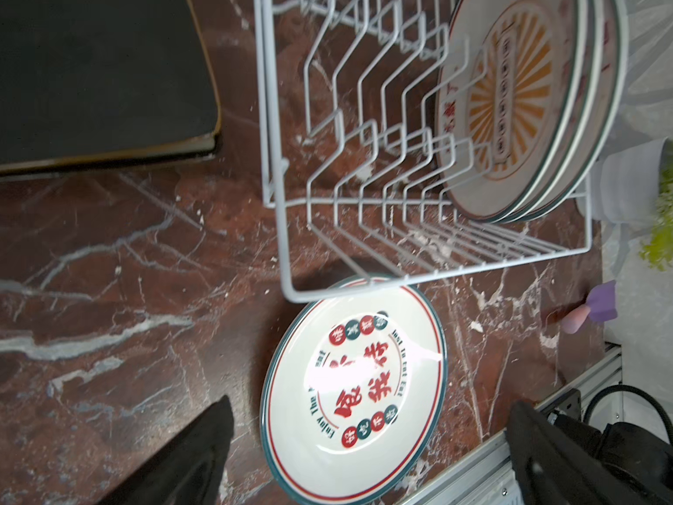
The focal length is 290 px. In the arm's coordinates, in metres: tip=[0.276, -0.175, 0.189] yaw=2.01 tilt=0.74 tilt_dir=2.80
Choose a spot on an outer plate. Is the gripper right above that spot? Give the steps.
Outer plate: at (616, 29)
Spot straight below the gripper: (249, 325)
Error right in the picture ≈ 0.175 m
Error up in the picture ≈ 0.181 m
Picture right, in the arm's axes = (cos(yaw), sin(yaw)) = (cos(2.01), sin(2.01)) = (-0.425, 0.905)
Picture up, in the arm's axes = (-sin(yaw), cos(yaw)) = (-0.905, -0.425)
Move = error right × picture right + error up × picture up = 0.175 × (-0.425, 0.905) + 0.181 × (-0.905, -0.425) = (-0.238, 0.081) m
Goal = tip + move = (0.276, -0.175) + (-0.238, 0.081) = (0.038, -0.094) m
Distance to move = √((-0.238)² + 0.081²) = 0.251 m
Lined up (within 0.02 m)? 0.251 ≥ 0.02, so no
